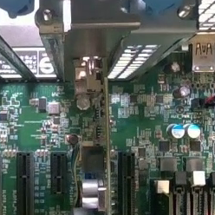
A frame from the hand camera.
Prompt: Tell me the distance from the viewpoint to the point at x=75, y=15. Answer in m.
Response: About 0.103 m.

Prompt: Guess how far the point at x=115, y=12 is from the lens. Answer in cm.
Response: About 10.4 cm.

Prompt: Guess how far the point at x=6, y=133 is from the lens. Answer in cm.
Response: About 20.7 cm.

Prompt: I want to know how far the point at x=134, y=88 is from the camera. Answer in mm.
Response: About 216 mm.

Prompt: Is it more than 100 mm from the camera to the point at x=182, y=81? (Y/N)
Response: Y.

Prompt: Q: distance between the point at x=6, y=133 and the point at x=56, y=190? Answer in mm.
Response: About 47 mm.

